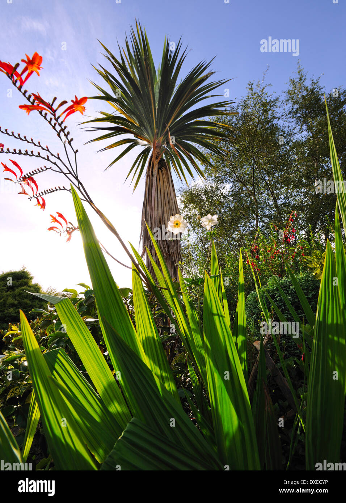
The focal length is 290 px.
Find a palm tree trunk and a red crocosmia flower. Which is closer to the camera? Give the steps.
Palm tree trunk: pixel (160, 216), depth ≈ 272.0 cm
Red crocosmia flower: pixel (32, 108), depth ≈ 48.1 cm
Compare the depths: 48.1 < 272.0
Closer to the camera: red crocosmia flower
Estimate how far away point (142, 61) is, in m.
2.76
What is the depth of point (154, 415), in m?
0.31
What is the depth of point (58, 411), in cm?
28.2
